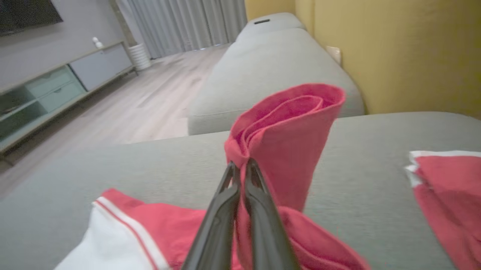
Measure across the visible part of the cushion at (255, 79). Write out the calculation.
Actual size: about 51.6 cm
Edge pixels: (202, 86), (342, 70)
Apparent size = sqrt((342 - 202)^2 + (86 - 70)^2) = 141 px
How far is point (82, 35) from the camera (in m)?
2.314
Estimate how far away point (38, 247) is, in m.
0.266
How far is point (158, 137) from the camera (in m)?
1.229
